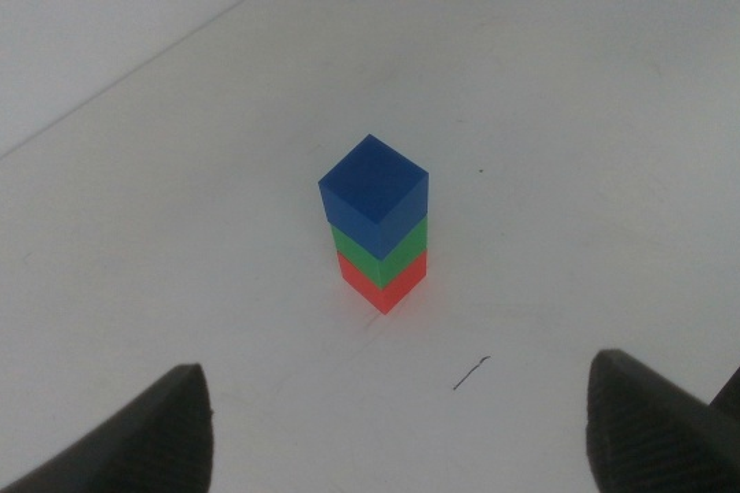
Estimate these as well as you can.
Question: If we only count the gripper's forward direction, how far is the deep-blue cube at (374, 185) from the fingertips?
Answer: 27.6 cm

